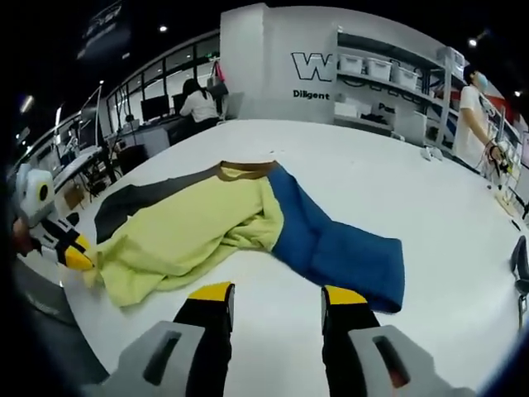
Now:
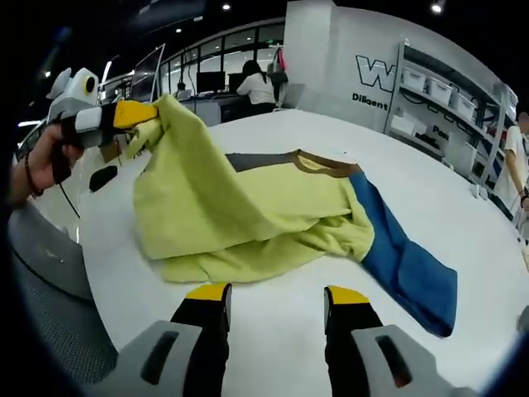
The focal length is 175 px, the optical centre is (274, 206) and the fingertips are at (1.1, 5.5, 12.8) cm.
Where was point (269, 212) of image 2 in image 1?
[191, 224]
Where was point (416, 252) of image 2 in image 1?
[339, 232]
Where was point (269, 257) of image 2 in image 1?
[194, 261]
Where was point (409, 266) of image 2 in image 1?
[329, 247]
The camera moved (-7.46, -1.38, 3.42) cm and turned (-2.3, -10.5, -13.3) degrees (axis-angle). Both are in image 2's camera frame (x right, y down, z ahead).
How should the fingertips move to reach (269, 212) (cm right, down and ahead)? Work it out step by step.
Match in image 1: (191, 224)
Lens distortion: too large to triangulate
Estimated depth ≈ 22.8 cm
Right of the camera = (x - centre x) × depth / focal length = (269 - 274) × 22.8 / 175 = -0.7 cm
Down from the camera = (y - centre y) × depth / focal length = (212 - 206) × 22.8 / 175 = 0.8 cm
Offset = (right, down, depth) - fingertips = (-0.7, 0.8, 22.8) - (1.1, 5.5, 12.8) = (-1.8, -4.7, 10.0) cm
Between the fingers? no
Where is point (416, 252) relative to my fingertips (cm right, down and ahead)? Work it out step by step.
Match in image 1: (339, 232)
Lens distortion: too large to triangulate
Estimated depth ≈ 17.3 cm
Right of the camera ≈ 19.1 cm
Down from the camera ≈ 6.2 cm
Offset = (right, down, depth) - fingertips = (19.1, 6.2, 17.3) - (1.1, 5.5, 12.8) = (18.0, 0.7, 4.5) cm
Between the fingers? no
